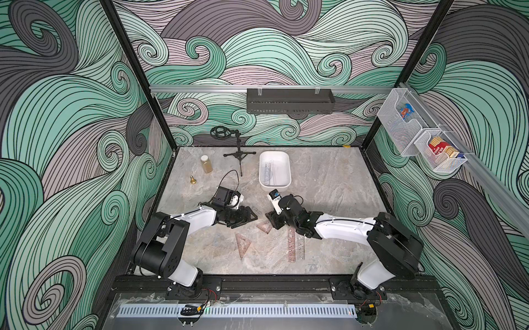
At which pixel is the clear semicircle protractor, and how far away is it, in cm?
(268, 172), 110.7 cm
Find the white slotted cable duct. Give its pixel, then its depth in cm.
(219, 310), 70.6 cm
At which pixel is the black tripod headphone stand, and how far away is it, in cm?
(221, 132), 97.3 cm
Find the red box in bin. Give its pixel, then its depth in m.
(439, 146), 0.668 m
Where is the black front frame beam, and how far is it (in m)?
(114, 283), 0.763 m
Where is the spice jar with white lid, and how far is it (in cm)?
(207, 168), 108.7 cm
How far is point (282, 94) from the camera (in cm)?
97.1
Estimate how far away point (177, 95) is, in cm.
101.8
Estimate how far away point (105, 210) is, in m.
0.726
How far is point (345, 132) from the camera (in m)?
1.212
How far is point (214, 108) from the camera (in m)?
1.076
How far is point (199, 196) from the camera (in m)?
1.010
